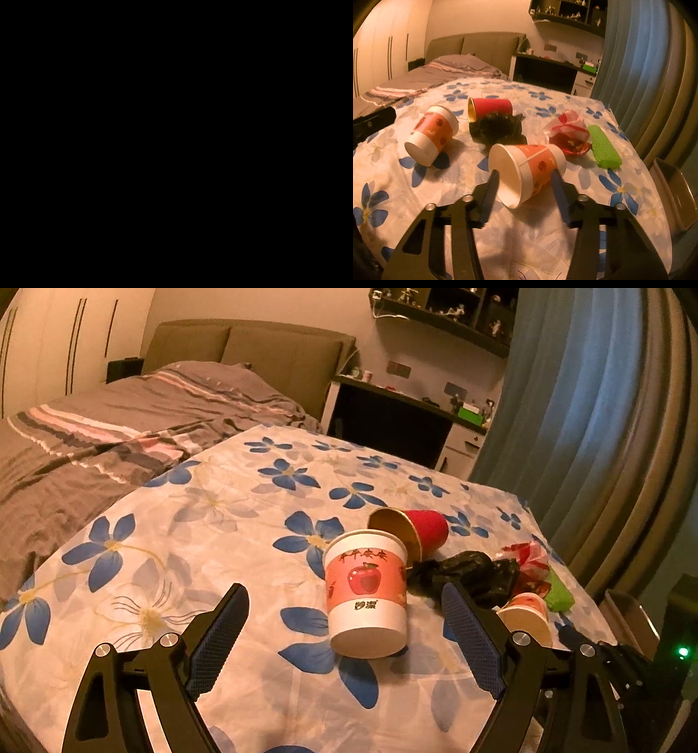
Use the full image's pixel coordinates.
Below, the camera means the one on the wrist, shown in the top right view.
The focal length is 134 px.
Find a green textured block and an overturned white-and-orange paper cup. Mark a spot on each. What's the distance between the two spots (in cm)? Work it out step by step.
Green textured block: pixel (604, 148), depth ≈ 25.3 cm
Overturned white-and-orange paper cup: pixel (527, 172), depth ≈ 12.3 cm
Offset in the image plane ≈ 17.0 cm
Depth offset = 25.3 − 12.3 = 13.0 cm
Total distance = √(offset in the image plane² + depth offset²) = √(17.0² + 13.0²) = 21.4 cm
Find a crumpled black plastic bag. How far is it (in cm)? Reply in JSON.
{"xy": [497, 127], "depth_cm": 18.5}
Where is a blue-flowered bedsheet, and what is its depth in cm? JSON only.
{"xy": [460, 187], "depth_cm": 15.6}
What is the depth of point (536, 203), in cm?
15.9
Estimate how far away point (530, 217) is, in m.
0.142
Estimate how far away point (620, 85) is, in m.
0.675
